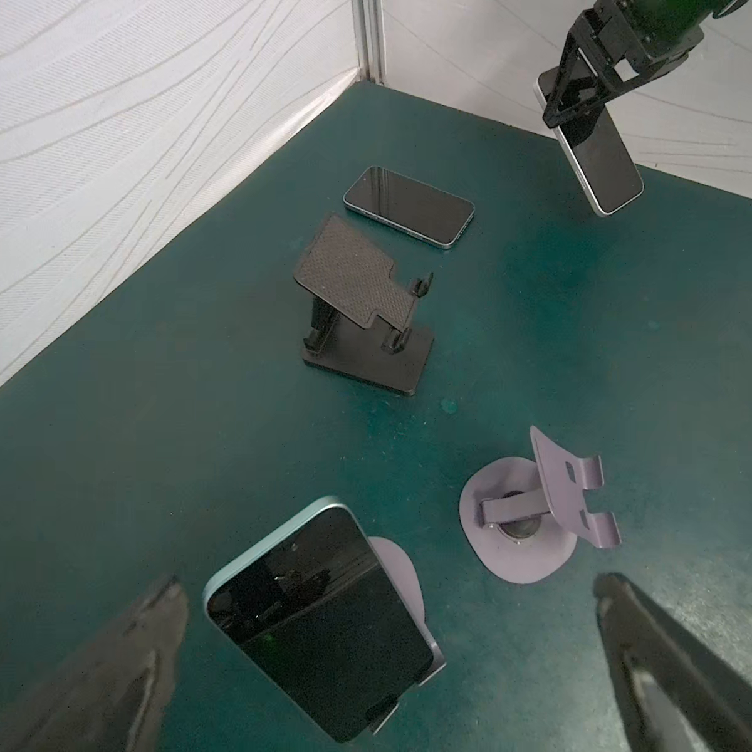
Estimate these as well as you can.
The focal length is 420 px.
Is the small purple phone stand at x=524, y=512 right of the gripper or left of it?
right

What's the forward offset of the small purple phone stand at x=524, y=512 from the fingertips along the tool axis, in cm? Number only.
16

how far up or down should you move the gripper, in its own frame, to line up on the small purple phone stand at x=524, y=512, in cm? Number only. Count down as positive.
14

